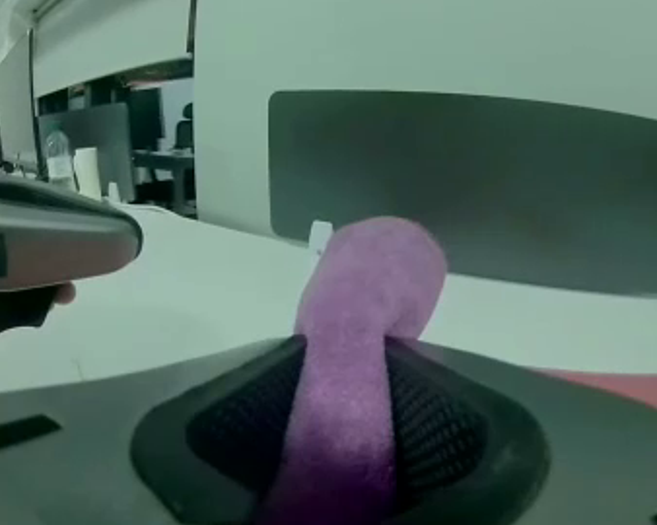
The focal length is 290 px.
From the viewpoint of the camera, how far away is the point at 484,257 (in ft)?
1.207

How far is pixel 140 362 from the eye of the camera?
0.856ft

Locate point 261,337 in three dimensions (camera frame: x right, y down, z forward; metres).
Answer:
(-0.068, 0.077, 0.305)

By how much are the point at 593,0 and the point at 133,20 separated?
55.59 inches

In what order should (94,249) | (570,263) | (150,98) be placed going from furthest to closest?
(150,98) → (570,263) → (94,249)

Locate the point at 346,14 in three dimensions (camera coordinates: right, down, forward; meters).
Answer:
(0.034, -0.552, 0.509)

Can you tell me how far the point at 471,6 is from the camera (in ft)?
1.339

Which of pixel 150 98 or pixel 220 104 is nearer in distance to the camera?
pixel 220 104

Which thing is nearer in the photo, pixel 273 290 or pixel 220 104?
pixel 273 290

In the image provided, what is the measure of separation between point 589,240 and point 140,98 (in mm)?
2204

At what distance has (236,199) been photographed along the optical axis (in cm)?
83.7

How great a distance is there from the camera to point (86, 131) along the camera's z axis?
605 millimetres

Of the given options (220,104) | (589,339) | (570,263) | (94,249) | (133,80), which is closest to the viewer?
(94,249)

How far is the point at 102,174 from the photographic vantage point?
0.635m

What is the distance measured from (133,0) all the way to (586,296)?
60.42 inches

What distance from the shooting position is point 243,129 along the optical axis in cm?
73.4

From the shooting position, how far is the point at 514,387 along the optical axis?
68 millimetres

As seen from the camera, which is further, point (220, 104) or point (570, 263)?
point (220, 104)

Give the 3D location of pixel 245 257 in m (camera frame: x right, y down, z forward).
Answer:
(-0.128, -0.005, 0.458)

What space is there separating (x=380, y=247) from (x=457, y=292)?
28.3 cm

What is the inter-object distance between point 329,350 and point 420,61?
0.627m

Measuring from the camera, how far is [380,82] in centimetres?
55.2

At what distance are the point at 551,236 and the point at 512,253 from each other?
0.056m
